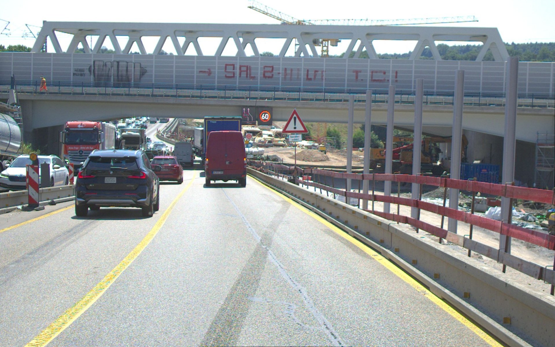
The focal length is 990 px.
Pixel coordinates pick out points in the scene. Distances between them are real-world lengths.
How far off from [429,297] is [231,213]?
1484 cm

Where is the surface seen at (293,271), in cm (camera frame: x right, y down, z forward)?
(24, 132, 1305)

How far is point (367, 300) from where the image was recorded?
34.2ft

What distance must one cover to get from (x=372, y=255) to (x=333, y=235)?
3624 millimetres

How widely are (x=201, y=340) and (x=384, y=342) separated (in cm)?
149

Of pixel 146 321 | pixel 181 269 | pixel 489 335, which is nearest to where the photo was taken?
pixel 489 335

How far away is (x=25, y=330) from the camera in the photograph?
846 centimetres

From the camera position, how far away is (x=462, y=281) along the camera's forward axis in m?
10.1

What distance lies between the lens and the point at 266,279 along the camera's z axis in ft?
39.9

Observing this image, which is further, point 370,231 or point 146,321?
point 370,231

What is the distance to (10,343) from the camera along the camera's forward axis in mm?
7957

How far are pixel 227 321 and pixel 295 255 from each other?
234 inches

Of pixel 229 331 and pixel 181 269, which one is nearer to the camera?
pixel 229 331

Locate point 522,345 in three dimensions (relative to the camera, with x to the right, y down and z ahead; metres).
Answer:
(1.86, 1.32, 7.47)

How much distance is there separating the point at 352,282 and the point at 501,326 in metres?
3.78

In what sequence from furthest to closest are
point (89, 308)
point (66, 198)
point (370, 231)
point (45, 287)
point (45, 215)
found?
point (66, 198) > point (45, 215) > point (370, 231) > point (45, 287) > point (89, 308)

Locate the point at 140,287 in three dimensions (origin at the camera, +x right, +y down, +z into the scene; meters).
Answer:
(-1.54, 1.33, 11.26)

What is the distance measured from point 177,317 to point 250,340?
1288 mm

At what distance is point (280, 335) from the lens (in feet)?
27.7

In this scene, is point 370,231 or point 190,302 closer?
point 190,302

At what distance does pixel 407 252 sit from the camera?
44.6 feet

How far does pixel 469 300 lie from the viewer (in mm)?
9625

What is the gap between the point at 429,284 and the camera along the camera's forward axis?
38.3 feet
